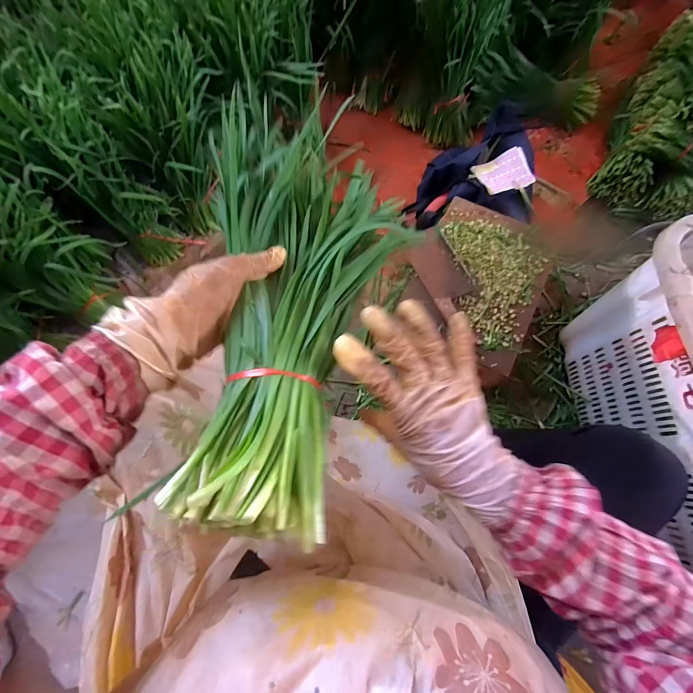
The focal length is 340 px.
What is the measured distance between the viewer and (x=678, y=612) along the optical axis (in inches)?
8.74

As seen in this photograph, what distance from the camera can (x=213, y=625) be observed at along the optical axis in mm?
213

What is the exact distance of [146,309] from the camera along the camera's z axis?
241 mm

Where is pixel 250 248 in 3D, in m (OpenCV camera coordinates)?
(-0.087, -0.088, 0.304)

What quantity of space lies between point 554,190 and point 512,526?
3.280ft

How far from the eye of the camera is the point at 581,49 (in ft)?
3.08

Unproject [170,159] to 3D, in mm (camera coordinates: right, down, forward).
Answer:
(-384, -407, 735)

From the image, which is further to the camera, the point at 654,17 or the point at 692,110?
the point at 654,17

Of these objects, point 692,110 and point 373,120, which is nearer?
point 692,110

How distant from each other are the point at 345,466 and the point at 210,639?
0.42 m

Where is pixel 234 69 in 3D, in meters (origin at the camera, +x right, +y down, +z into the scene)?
(-0.244, -0.603, 0.735)

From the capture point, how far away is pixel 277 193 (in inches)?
12.34

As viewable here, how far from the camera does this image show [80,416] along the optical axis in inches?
7.81

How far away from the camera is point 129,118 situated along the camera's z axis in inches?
26.14

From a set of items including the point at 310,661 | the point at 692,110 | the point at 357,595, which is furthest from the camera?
the point at 692,110

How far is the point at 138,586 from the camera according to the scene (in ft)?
1.08

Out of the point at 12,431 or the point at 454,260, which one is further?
the point at 454,260

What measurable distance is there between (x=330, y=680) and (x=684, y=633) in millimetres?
233

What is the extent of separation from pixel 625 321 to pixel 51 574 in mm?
1221

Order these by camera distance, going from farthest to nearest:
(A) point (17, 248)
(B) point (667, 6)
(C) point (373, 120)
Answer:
1. (B) point (667, 6)
2. (C) point (373, 120)
3. (A) point (17, 248)

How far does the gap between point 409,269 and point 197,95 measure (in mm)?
573

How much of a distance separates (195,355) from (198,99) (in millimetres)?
713

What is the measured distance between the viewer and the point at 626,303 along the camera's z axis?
23.23 inches
